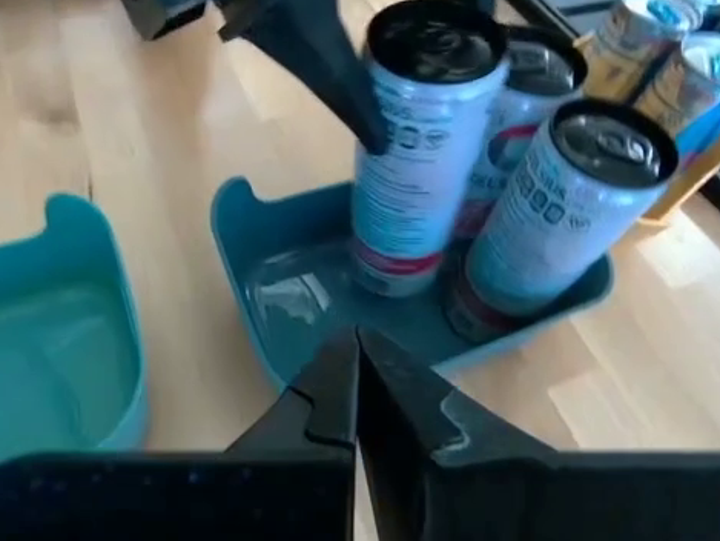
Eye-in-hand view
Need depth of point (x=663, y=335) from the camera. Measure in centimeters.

37.0 cm

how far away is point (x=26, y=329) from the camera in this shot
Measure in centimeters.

28.5 cm

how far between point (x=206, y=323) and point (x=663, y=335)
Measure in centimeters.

31.7 cm

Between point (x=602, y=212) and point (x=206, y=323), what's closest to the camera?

point (x=602, y=212)

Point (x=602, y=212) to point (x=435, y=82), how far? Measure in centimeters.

9.3 cm

